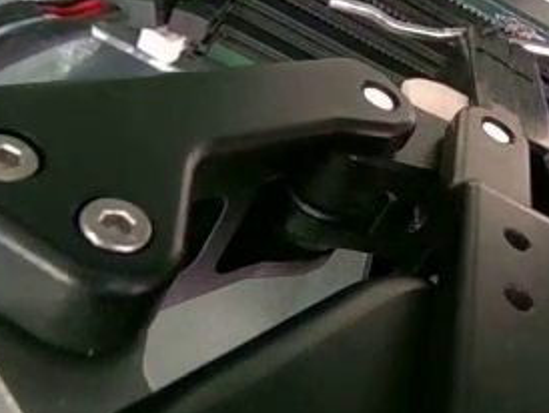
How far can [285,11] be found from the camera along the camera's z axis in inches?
6.76

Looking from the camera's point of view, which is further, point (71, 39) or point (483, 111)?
point (71, 39)

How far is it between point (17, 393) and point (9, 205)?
0.053 ft

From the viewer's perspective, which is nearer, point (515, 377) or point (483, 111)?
point (515, 377)

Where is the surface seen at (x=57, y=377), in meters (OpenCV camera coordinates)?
(-0.018, 0.015, 0.075)

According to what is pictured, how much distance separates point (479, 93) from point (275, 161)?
4.5cm

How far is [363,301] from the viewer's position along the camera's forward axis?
0.281ft

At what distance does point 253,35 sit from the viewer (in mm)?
179

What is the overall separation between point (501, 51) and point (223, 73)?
0.213 feet

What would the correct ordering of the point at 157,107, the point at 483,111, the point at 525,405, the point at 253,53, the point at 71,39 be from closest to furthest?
the point at 525,405, the point at 157,107, the point at 483,111, the point at 71,39, the point at 253,53

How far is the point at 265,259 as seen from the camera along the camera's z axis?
11.9cm

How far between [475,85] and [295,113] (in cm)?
4.4

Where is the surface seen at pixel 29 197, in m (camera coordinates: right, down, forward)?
(-0.022, -0.001, 0.076)

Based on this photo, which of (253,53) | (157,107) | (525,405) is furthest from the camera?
(253,53)

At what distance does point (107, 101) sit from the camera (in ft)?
0.298

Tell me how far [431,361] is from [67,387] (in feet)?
0.109

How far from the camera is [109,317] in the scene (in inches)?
2.94

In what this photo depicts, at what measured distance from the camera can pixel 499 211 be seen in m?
0.096

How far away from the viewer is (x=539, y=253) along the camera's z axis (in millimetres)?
92

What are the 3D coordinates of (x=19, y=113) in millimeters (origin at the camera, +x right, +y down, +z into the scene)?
(-25, -10, 85)

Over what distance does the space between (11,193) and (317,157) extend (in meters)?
0.045

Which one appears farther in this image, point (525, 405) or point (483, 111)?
point (483, 111)

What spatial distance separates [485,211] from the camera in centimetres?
9.4
